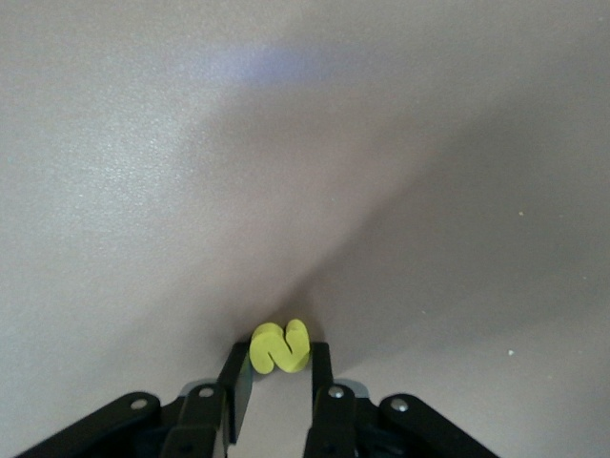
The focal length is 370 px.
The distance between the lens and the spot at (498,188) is 0.144 m.
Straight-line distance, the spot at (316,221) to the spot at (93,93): 0.093 m.
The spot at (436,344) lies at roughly 0.161 m from the camera.
